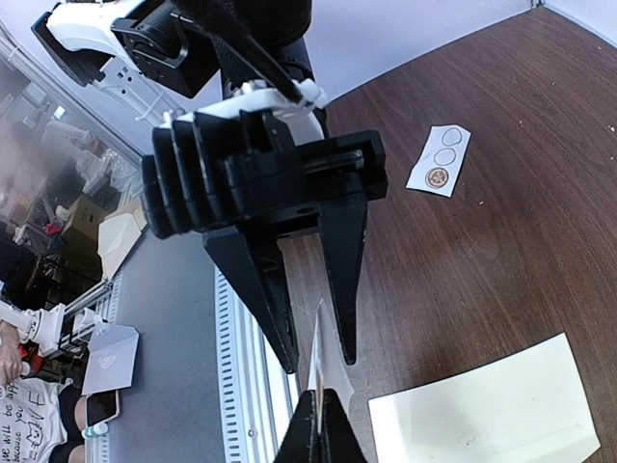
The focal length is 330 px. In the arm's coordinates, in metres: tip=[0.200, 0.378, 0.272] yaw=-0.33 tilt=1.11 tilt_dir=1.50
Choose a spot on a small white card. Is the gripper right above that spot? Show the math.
Small white card: at (436, 171)
Going straight down, the gripper lands at: (436, 416)
Error right in the picture ≈ 0.060 m
Error up in the picture ≈ 0.300 m
Picture right, in the arm's axes = (cos(yaw), sin(yaw)) = (cos(-0.33), sin(-0.33)) = (0.946, -0.324)
Picture up, in the arm's axes = (-sin(yaw), cos(yaw)) = (0.324, 0.946)
Move = error right × picture right + error up × picture up = 0.060 × (0.946, -0.324) + 0.300 × (0.324, 0.946) = (0.154, 0.264) m
Goal = tip + move = (0.200, 0.378) + (0.154, 0.264) = (0.354, 0.642) m
Distance to move = √(0.154² + 0.264²) = 0.306 m
Lined up (within 0.02 m)? 0.306 ≥ 0.02, so no
